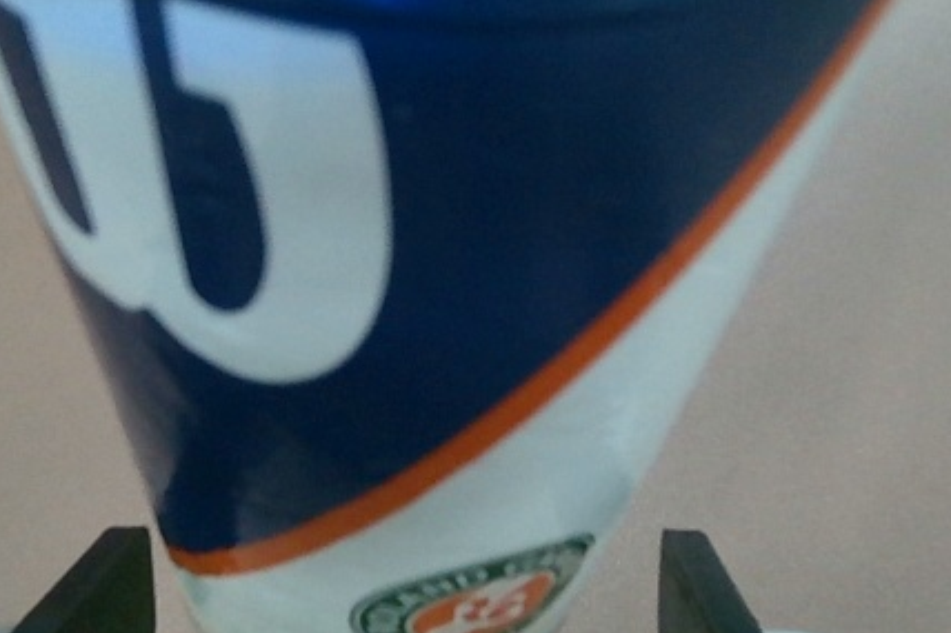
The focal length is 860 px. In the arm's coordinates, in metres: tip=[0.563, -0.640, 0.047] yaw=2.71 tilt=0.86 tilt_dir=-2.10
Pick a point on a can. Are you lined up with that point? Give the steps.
Can: at (409, 265)
Going straight down, the gripper lands at: (406, 579)
Offset right in the image ≈ -0.004 m
Offset up in the image ≈ -0.011 m (measured in the arm's xy plane; from this camera angle, the point appears above the landing spot)
Image right, in the arm's axes = (cos(yaw), sin(yaw)) = (cos(2.71), sin(2.71)) = (-0.908, 0.418)
Image up, in the arm's axes = (-sin(yaw), cos(yaw)) = (-0.418, -0.908)
Move = offset right × image right + offset up × image up = -0.004 × (-0.908, 0.418) + (-0.011) × (-0.418, -0.908) = (0.008, 0.008) m
Target = tip + move = (0.563, -0.640) + (0.008, 0.008) = (0.571, -0.632) m
Distance to move = √(0.008² + 0.008²) = 0.011 m
Lined up (within 0.02 m)? 0.011 < 0.02, so yes
